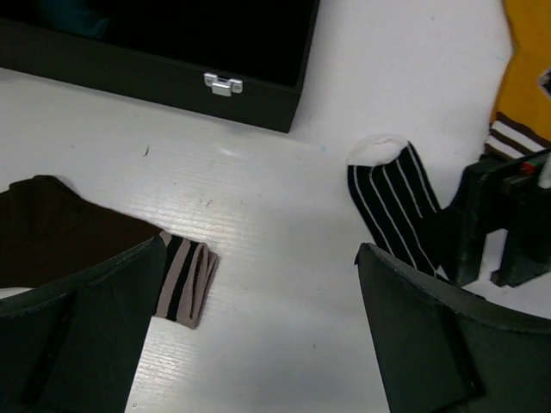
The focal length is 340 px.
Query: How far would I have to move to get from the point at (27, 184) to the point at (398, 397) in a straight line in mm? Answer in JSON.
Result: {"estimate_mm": 325}
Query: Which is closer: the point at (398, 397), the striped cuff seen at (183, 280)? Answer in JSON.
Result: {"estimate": "point at (398, 397)"}
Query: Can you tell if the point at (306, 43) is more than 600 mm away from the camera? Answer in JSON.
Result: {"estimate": false}
